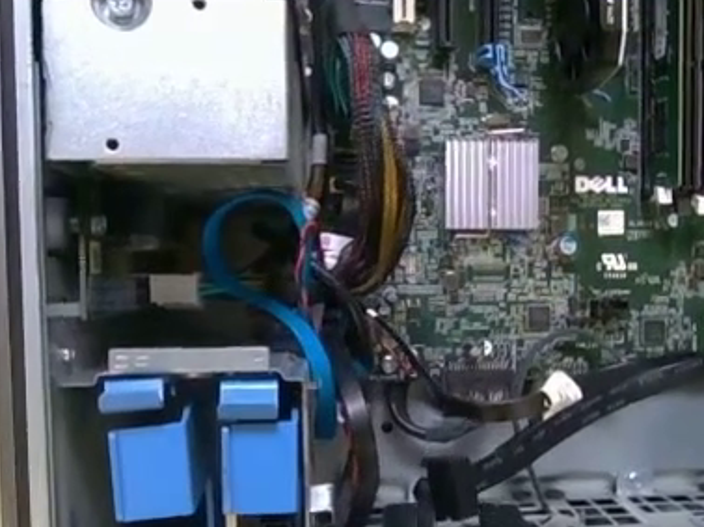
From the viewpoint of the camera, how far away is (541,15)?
1.135ft

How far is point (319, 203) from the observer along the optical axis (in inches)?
13.31

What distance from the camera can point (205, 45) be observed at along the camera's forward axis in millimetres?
198

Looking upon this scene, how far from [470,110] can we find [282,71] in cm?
16.5

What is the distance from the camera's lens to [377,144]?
0.267m

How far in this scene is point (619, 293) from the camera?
0.349m

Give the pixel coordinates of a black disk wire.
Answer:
(451, 490)

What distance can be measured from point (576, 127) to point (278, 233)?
15.9 centimetres

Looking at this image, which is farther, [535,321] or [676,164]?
[535,321]

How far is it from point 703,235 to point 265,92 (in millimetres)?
248

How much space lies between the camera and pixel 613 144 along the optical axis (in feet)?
1.141

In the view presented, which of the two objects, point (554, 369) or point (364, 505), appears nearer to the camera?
point (364, 505)

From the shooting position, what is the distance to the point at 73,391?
0.713ft

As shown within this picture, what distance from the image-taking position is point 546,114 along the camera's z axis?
1.137ft

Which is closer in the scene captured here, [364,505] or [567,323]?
[364,505]

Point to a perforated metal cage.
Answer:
(671, 524)

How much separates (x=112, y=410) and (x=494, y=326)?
0.648ft

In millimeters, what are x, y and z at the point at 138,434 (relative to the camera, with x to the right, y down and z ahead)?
(-59, 48, 205)

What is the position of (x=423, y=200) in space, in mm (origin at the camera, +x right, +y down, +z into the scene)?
(34, -29, 344)
